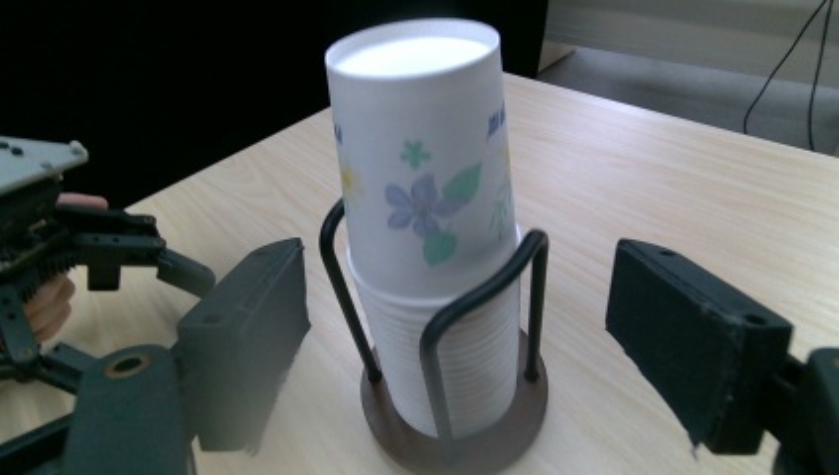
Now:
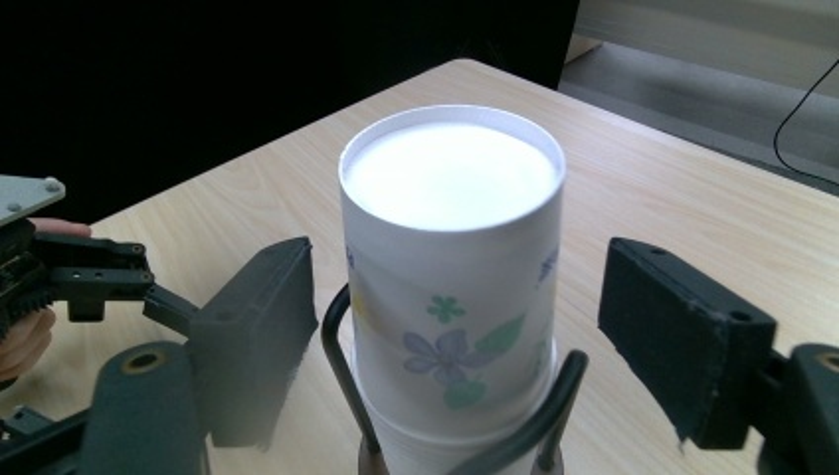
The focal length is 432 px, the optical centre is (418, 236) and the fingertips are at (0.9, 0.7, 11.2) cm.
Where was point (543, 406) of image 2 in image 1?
[506, 265]
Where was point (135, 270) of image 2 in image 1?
[148, 237]
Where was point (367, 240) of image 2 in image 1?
[350, 105]
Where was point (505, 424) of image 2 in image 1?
[475, 280]
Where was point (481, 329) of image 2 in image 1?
[446, 174]
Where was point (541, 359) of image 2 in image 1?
[502, 222]
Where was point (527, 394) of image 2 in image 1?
[494, 258]
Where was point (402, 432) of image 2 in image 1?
[393, 301]
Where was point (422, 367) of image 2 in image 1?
[402, 220]
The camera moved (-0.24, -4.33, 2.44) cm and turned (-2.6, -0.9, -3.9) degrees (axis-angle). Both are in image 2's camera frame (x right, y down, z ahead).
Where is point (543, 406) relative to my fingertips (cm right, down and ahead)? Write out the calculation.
Same point in image 1: (506, 265)
Lens distortion: small
Without the rotation = (506, 265) rotated by (2.6, 0.9, 3.9) degrees = (511, 252)
Disparity in y = 252 − 406 = -154 px
Pixels from centre = 252 − 236 = 16 px
Depth = (focal length × move down − pixels from centre × move ahead) ÷ disparity = (432 × (-4.33) − 16 × 2.44) ÷ (-154) = (-1870.56 − 39.04) ÷ (-154) = -1909.6 ÷ (-154) = 12.4 cm
Right of the camera = (x − centre x) × depth ÷ focal length = (543 − 418) × 12.4 ÷ 432 = 3.6 cm
Down from the camera = (y − centre y) × depth ÷ focal length = (406 − 236) × 12.4 ÷ 432 = 4.9 cm
From the fingertips = (right, down, depth) − fingertips = (3.6, 4.9, 12.4) − (0.9, 0.7, 11.2) = (2.7, 4.2, 1.2) cm
Between the fingers? no
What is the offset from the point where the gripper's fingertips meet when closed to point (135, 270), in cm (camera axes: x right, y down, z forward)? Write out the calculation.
Same point in image 1: (148, 237)
Lens distortion: small
Without the rotation = (148, 237) rotated by (2.6, 0.9, 3.9) degrees = (158, 199)
Disparity in y = 199 − 270 = -71 px
Pixels from centre = 199 − 236 = -37 px
Depth = (focal length × move down − pixels from centre × move ahead) ÷ disparity = (432 × (-4.33) − (-37) × 2.44) ÷ (-71) = (-1870.56 − (-90.28)) ÷ (-71) = -1780.28 ÷ (-71) = 25.1 cm
Right of the camera ≈ -16.6 cm
Down from the camera ≈ 2.0 cm
From the fingertips = (right, down, depth) − fingertips = (-16.6, 2.0, 25.1) − (0.9, 0.7, 11.2) = (-17.5, 1.3, 13.9) cm
Between the fingers? no
